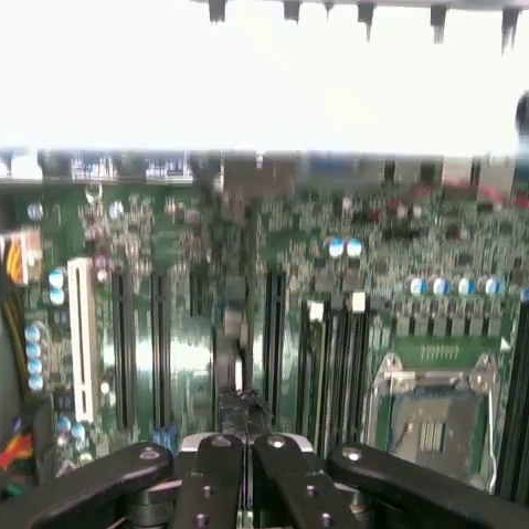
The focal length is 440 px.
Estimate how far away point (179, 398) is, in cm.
24.2
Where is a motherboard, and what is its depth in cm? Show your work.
Location: (371, 284)
Endpoints: (26, 314), (520, 325)
Apparent size = √((520 - 26)² + (325 - 314)²) = 494 px
Actual size ≈ 27.3 cm
Distance = focal length · actual size / apparent size = 440 · 27.3 / 494 = 24.3 cm
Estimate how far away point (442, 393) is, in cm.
24.5
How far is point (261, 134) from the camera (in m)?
0.076
